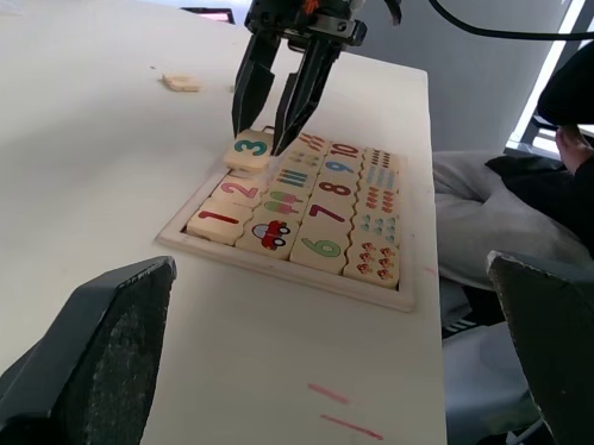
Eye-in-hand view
| point x=371, y=342 distance from viewpoint (mm) | 204 |
| point x=312, y=214 distance from viewpoint (mm) | 276 |
| range to point x=337, y=12 (mm) | 281 |
